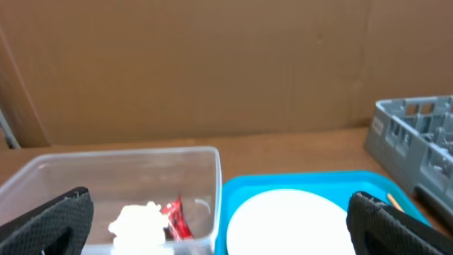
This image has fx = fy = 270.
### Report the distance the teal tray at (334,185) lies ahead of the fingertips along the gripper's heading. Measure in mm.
~300 millimeters

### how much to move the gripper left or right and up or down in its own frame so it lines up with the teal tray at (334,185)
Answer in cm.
20.4 centimeters to the right and 26.5 centimeters down

